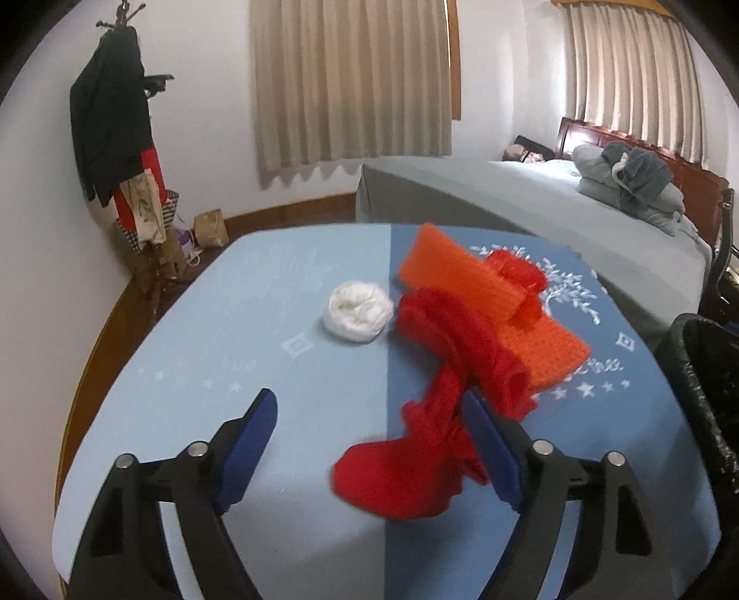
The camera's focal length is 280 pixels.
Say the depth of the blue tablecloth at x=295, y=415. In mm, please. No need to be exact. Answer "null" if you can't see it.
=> 184 mm
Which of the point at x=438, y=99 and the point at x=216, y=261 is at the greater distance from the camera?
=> The point at x=438, y=99
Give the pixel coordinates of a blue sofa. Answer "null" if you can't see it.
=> null
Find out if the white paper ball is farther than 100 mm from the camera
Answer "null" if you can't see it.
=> Yes
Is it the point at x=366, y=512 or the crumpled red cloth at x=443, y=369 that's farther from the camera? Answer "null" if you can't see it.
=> The crumpled red cloth at x=443, y=369
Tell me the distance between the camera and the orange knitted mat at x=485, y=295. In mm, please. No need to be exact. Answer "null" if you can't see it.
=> 218 mm
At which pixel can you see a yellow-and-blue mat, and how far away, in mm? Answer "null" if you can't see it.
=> null
